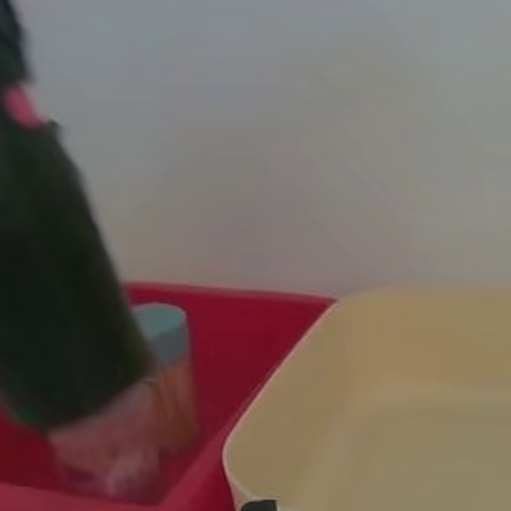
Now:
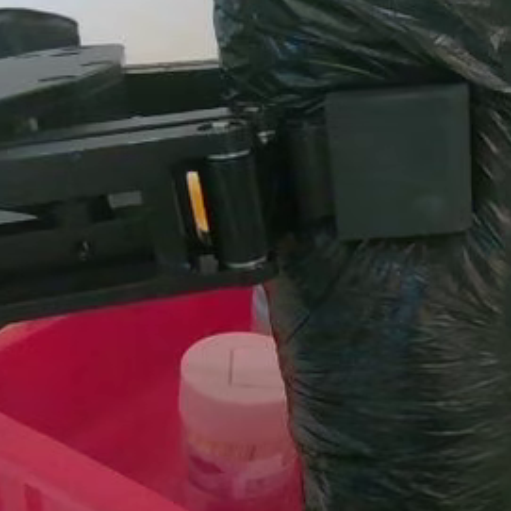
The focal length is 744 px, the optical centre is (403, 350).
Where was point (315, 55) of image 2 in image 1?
moved
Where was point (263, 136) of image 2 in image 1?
moved
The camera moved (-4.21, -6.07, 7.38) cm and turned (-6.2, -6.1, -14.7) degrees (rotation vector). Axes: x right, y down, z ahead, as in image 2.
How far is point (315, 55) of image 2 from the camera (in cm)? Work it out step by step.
In image 1: it moved, so can't triangulate
Estimated depth ≈ 9.9 cm
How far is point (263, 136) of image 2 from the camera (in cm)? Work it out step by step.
In image 1: it moved, so can't triangulate
Estimated depth ≈ 8.9 cm
